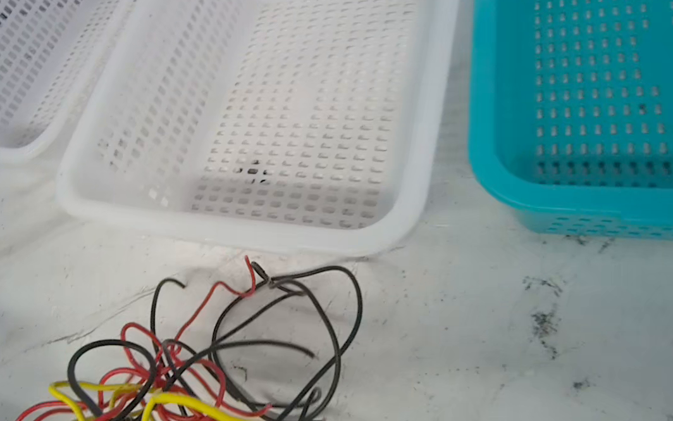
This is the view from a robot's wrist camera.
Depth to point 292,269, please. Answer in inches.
13.2 inches
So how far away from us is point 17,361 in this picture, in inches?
14.0 inches
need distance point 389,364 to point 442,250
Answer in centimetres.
8.5 centimetres
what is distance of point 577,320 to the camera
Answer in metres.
0.279 metres
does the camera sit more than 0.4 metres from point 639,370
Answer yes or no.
No
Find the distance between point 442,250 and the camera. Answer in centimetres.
31.6 centimetres
